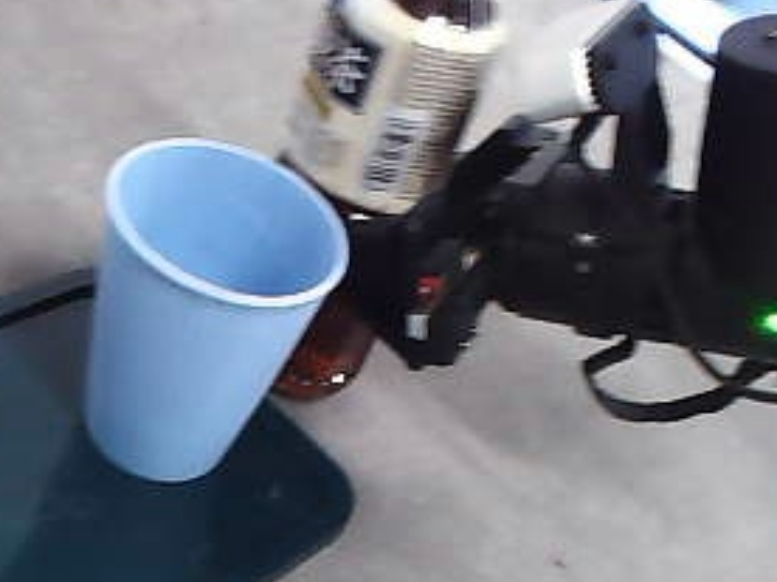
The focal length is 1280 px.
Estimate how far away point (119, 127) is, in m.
0.644
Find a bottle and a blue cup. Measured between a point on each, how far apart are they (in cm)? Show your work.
Bottle: pixel (409, 32), depth ~ 42.7 cm
Blue cup: pixel (226, 248), depth ~ 48.0 cm
Difference across the image ~ 9.1 cm
Depth difference = 48.0 - 42.7 = 5.3 cm
Straight-line distance = sqrt(difference across the image**2 + depth difference**2) = sqrt(9.1**2 + 5.3**2) = 10.5 cm
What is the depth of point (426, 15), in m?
0.432
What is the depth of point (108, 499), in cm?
47.7
